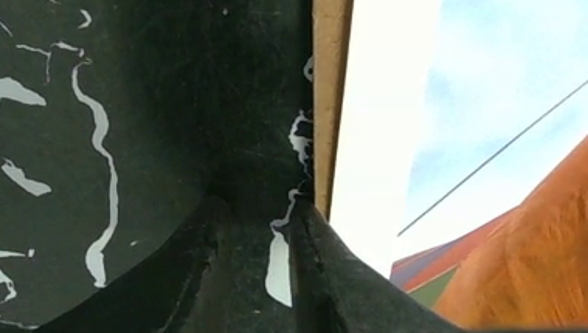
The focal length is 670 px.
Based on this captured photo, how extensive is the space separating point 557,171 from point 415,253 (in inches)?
1.42

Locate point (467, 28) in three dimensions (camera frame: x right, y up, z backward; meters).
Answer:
(0.032, 0.025, -0.123)

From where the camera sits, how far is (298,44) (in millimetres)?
125

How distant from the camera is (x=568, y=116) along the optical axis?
13.7 centimetres

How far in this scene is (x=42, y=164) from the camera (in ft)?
0.449

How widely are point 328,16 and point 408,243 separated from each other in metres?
0.060

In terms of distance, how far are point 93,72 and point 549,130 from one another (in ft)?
0.301

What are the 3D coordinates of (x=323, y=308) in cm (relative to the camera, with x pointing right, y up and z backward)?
(0.4, -1.8, -8.6)

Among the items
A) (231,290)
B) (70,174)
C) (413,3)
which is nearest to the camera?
(413,3)

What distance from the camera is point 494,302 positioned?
6.72 inches

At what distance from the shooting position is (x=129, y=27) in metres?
0.119

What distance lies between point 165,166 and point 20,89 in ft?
0.107

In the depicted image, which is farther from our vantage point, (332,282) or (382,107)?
(382,107)

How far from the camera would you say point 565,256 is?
163 millimetres

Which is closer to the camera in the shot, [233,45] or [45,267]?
[233,45]

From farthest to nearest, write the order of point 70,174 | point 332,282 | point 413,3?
point 70,174 → point 413,3 → point 332,282

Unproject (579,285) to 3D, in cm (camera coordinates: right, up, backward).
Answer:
(7.0, -2.9, -17.0)

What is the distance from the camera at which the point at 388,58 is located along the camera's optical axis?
125 mm

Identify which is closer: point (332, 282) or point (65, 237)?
point (332, 282)

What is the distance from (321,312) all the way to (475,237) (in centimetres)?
7.9

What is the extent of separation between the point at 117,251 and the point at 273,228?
36 mm

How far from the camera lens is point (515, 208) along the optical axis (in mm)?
151

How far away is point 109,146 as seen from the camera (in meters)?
0.135
